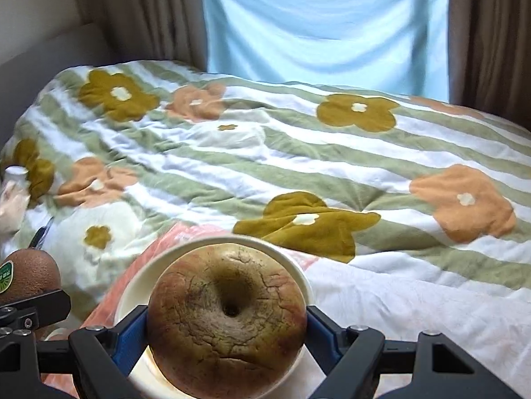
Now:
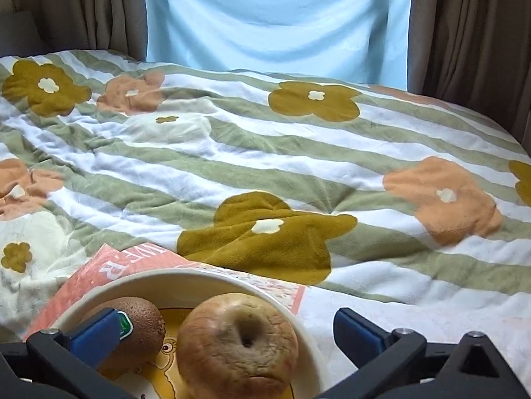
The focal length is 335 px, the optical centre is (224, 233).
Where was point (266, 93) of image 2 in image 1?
[314, 105]
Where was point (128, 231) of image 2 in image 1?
[193, 219]
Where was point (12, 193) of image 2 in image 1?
[92, 186]
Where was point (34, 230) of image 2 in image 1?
[113, 217]
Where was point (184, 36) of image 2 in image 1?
[243, 48]
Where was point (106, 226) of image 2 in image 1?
[174, 215]
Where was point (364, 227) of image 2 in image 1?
[385, 222]
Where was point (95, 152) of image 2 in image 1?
[165, 154]
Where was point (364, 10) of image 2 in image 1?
[405, 24]
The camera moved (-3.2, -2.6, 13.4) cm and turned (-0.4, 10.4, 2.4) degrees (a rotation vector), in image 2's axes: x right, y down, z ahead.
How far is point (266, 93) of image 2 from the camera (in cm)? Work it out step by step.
Match in image 1: (314, 105)
Lens distortion: too large to triangulate
Estimated depth ≈ 91.1 cm
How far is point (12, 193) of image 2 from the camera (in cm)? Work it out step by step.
Match in image 1: (92, 186)
Lens distortion: too large to triangulate
Estimated depth ≈ 69.3 cm
